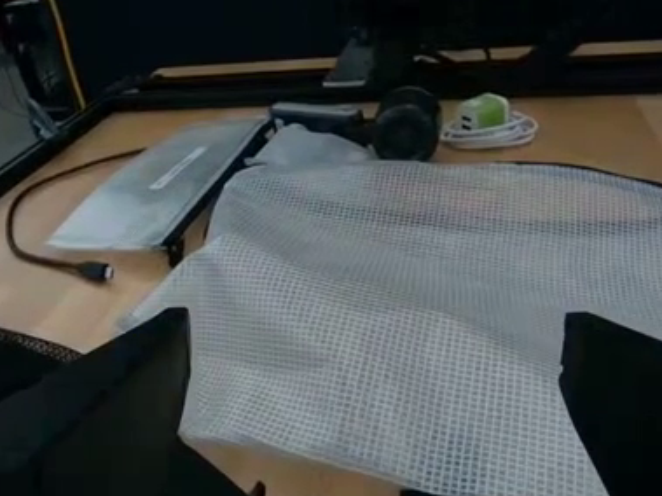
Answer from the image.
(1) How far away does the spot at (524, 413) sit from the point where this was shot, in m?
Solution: 0.261 metres
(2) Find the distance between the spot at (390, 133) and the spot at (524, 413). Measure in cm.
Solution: 27.3 centimetres
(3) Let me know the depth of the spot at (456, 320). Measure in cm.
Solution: 30.1 centimetres
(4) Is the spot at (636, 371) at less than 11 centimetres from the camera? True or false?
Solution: true
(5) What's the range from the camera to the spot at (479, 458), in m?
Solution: 0.246 metres
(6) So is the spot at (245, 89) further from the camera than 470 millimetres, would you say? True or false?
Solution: true
